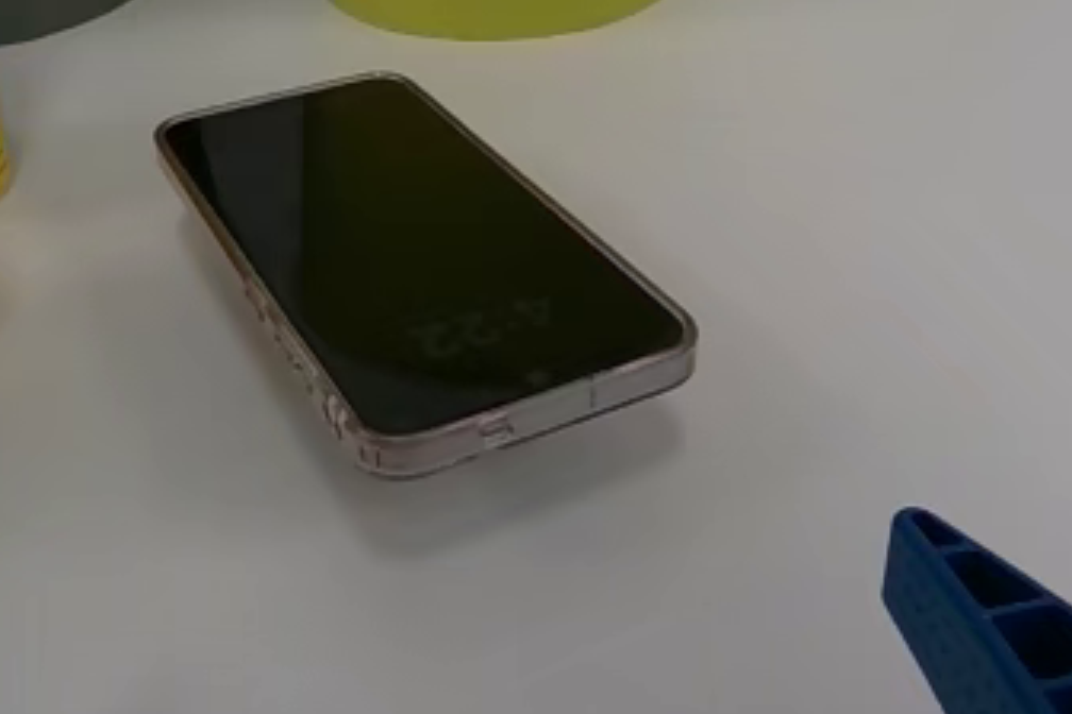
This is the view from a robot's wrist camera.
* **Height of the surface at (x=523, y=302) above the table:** 3.9 centimeters
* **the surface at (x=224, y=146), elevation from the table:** 3.9 centimeters
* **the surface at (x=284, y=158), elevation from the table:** 3.8 centimeters
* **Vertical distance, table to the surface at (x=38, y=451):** 0.0 centimeters
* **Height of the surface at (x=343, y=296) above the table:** 3.9 centimeters
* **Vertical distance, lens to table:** 19.9 centimeters
